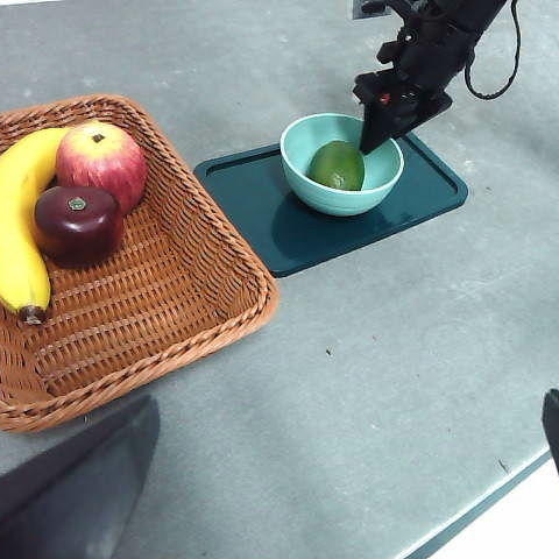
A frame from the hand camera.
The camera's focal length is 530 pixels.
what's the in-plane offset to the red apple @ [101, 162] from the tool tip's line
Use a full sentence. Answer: The lateral and vertical move bringing the gripper in line with the red apple @ [101, 162] is 19.8 cm left and 1.1 cm up.
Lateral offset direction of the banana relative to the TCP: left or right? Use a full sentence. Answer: To line up with the banana, the gripper must shift left.
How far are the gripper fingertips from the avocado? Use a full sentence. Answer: The separation between the fingertips and the avocado measures 40.3 cm.
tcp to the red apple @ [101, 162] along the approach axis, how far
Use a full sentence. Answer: The approach depth from the fingertips to the red apple @ [101, 162] is about 31.8 cm.
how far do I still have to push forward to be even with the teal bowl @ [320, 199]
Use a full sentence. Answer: The approach depth from the fingertips to the teal bowl is about 37.4 cm.
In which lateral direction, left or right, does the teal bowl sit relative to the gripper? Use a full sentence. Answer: Compared with the jaws, the teal bowl is off to the left.
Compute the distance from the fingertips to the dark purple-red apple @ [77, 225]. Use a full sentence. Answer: From the end effector fingertips to the dark purple-red apple @ [77, 225] it is 33.6 cm.
